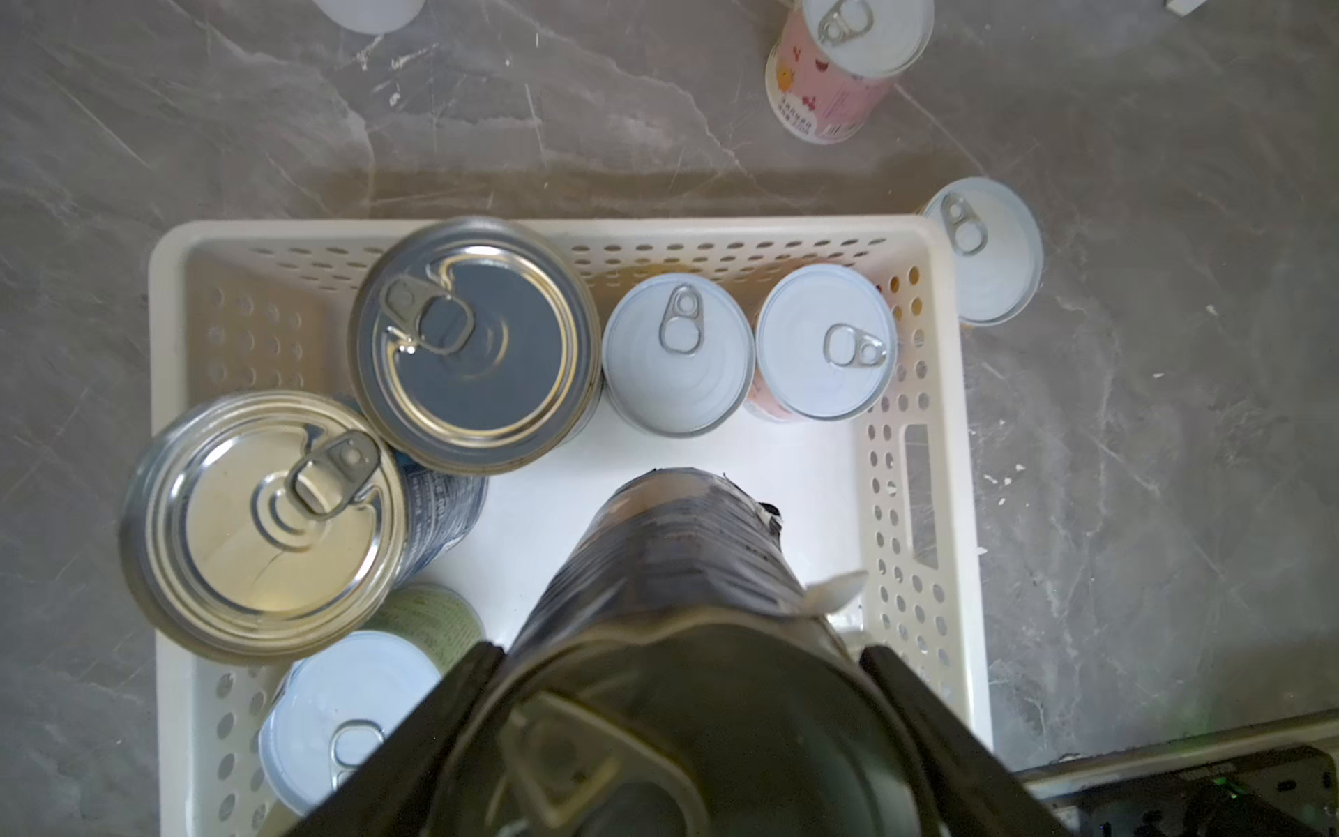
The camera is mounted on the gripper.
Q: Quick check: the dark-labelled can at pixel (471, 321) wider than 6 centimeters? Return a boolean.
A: True
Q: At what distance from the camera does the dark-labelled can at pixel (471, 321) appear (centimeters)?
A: About 16.8 centimeters.
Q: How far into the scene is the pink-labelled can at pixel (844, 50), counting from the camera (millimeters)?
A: About 249 millimeters.
